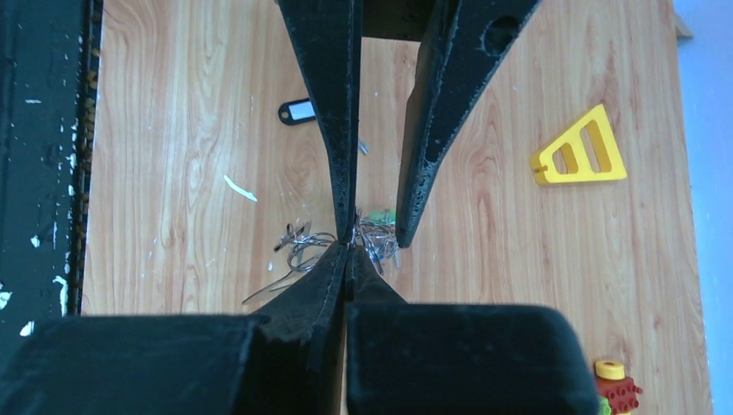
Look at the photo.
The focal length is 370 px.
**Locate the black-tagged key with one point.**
298,110

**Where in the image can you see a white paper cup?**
No white paper cup visible.

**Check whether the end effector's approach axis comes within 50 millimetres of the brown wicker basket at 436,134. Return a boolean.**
Not found.

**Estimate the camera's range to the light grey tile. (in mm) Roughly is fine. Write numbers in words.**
No light grey tile in view.

